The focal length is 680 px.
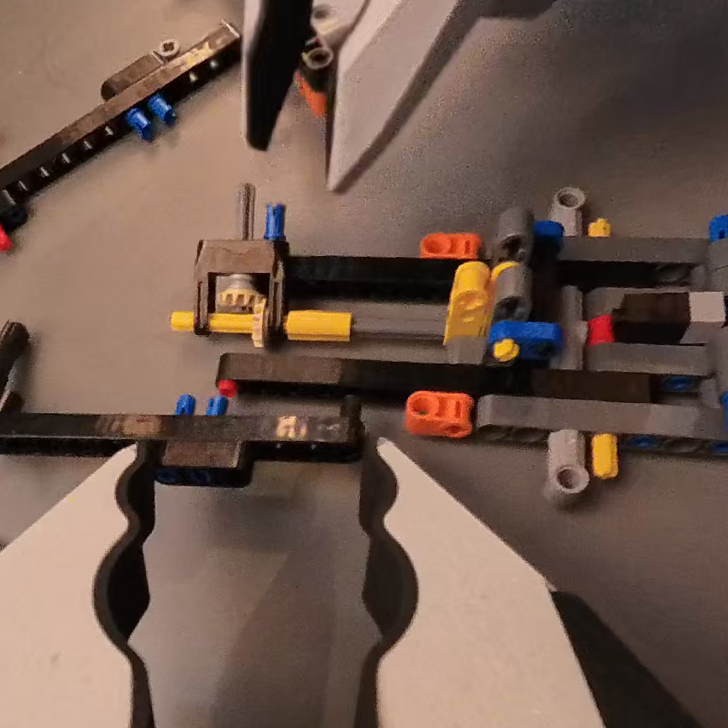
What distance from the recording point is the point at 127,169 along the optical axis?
0.22m

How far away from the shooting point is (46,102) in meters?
0.24

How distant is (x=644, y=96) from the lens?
0.23 meters

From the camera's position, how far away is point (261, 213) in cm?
20.9

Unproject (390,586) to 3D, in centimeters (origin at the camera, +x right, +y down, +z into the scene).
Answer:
(0.4, 3.3, 9.8)

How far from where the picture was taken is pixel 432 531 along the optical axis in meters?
0.10

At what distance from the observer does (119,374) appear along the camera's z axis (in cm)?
18.2

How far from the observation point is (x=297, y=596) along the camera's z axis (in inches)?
5.89

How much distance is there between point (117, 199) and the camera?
214 mm

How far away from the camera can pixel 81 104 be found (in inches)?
9.25

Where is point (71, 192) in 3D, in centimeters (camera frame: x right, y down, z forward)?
(-9.3, -5.2, 21.6)
